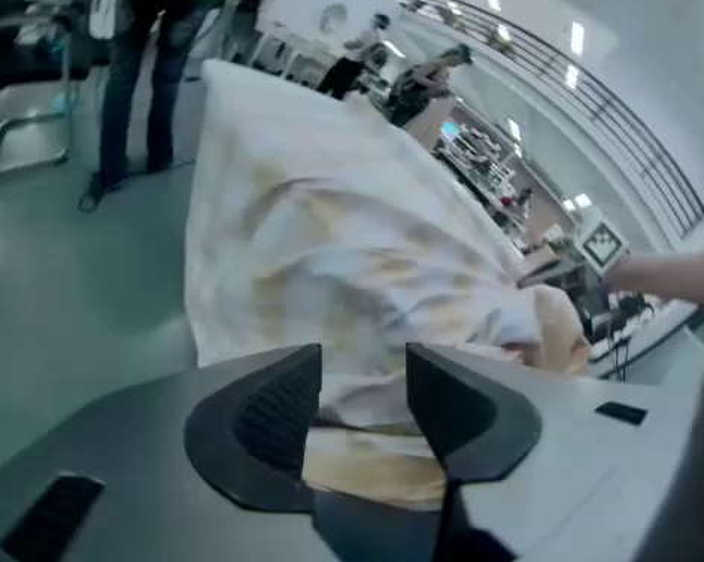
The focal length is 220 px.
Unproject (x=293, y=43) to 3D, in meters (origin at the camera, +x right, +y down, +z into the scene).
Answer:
(-0.896, -3.248, 2.040)

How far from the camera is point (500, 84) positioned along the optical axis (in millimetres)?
2731

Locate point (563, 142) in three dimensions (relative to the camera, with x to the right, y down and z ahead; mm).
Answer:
(3910, -2367, 2629)

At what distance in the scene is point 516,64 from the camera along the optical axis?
224.6 centimetres

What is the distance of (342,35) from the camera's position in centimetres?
232.2

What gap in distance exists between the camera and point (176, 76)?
23.14 inches

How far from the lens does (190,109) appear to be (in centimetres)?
115.1

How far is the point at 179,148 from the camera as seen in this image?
3.194 ft

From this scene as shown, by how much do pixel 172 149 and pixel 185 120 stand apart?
1.358ft

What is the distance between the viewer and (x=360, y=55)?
2050 mm

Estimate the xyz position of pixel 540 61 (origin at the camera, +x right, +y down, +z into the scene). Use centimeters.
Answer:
(355.7, -390.4, 210.8)

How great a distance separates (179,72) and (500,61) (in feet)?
16.417

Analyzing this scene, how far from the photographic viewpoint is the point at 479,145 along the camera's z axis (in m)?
3.439

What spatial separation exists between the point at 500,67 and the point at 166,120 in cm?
508.9

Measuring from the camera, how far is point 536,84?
221.8 centimetres
